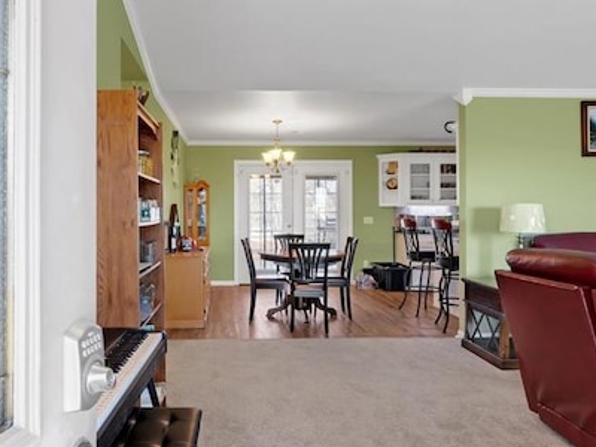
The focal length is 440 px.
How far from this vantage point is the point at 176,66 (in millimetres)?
3686

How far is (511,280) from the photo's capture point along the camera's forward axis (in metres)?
2.52

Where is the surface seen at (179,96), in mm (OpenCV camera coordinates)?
(-1276, -1365, 4583)

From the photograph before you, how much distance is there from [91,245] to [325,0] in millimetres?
2713

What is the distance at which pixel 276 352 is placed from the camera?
384 centimetres

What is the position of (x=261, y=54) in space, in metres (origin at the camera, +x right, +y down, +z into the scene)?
(-0.31, -1.39, 3.59)

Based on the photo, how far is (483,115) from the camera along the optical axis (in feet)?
15.2

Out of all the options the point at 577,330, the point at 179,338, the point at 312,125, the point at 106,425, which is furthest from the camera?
the point at 312,125

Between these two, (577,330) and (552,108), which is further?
(552,108)

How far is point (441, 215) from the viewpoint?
7.88 metres

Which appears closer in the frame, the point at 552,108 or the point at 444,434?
the point at 444,434

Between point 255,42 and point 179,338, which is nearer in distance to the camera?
point 255,42

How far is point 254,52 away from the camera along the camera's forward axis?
3.55 meters

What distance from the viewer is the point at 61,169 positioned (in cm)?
53

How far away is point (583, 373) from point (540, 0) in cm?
232

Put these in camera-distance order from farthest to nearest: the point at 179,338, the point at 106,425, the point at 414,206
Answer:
the point at 414,206, the point at 179,338, the point at 106,425

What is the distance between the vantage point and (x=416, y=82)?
4394 millimetres

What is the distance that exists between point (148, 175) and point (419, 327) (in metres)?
3.46

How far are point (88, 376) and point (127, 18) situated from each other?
2655 millimetres

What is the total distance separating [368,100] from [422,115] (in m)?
1.16

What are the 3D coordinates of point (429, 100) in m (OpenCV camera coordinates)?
(1.44, -1.38, 5.14)

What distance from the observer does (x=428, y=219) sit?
7.83 meters

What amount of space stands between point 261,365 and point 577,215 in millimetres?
3564
